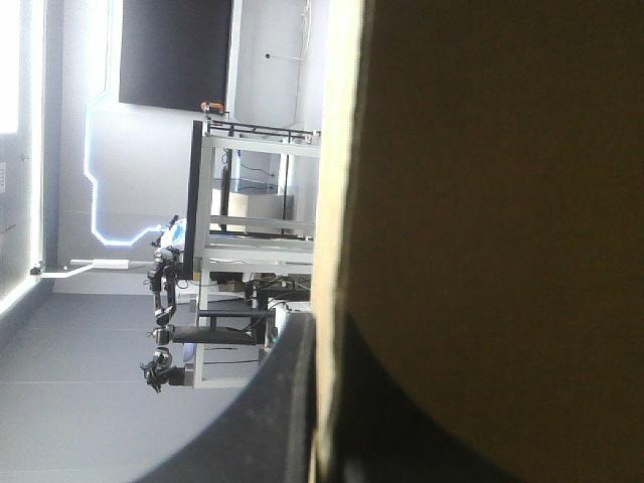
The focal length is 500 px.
In the real scene, the spot at pixel (138, 197) and the spot at pixel (90, 95) are separated by 1.01 m, point to point.
The estimated depth of the spot at pixel (178, 130) from the camera is 4.73 m.
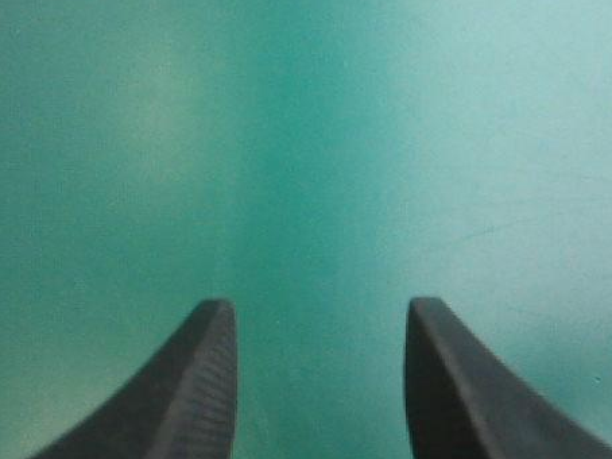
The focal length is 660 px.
In the real scene, the spot at pixel (372, 284) and the spot at pixel (410, 105) are separated by 0.11 m, point to point.
The estimated depth of the spot at pixel (169, 223) from the camera is 0.40 m.
